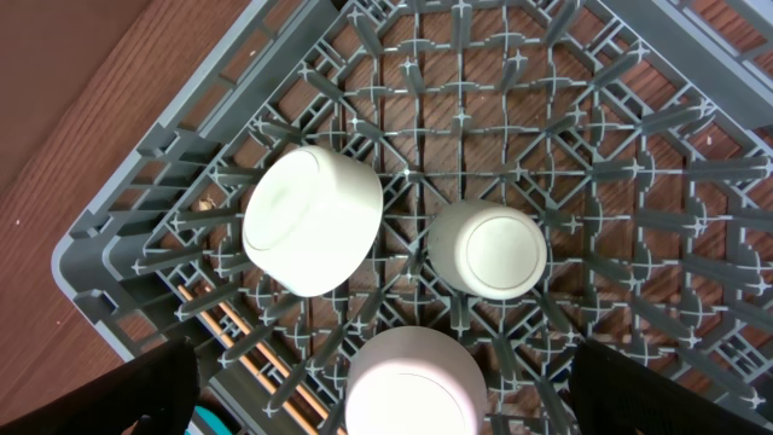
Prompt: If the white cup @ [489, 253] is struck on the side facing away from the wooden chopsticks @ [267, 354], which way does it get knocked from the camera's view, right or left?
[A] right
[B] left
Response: [B]

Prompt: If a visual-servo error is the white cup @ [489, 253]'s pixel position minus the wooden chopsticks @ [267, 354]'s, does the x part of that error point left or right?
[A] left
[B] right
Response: [B]

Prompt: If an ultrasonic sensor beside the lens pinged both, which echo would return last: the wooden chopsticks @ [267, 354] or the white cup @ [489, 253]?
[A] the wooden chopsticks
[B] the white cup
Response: [A]

